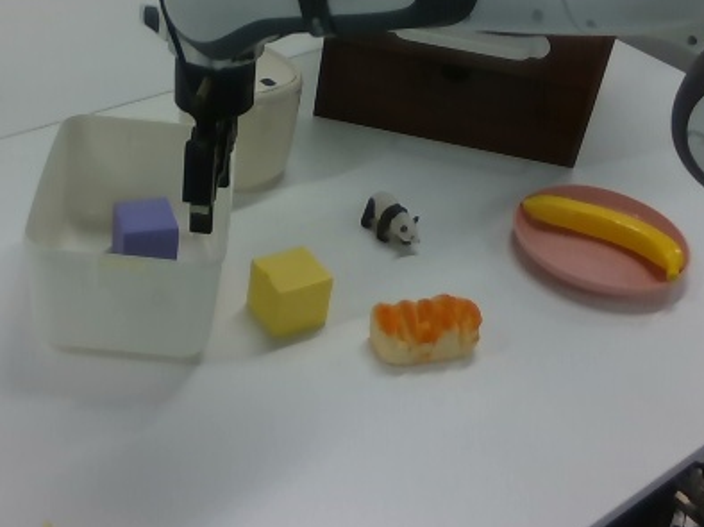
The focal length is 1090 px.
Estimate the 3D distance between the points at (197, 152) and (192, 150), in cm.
0.5
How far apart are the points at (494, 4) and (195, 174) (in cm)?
35.6
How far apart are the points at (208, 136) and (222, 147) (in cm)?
2.4
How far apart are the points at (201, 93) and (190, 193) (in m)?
0.09
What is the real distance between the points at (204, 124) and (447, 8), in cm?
33.3
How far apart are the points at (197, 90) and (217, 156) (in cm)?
7.1
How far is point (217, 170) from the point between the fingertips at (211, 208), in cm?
7.7
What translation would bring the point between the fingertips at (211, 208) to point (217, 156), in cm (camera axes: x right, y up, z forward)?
0.7, 5.0, -6.3
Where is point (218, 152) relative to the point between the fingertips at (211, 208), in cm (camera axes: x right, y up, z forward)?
0.8, 5.3, -6.5
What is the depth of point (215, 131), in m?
0.98
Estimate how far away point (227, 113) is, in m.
0.98
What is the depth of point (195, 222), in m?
1.01
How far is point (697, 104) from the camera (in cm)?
59.3
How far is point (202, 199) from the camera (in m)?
0.98
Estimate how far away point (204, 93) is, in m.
0.97
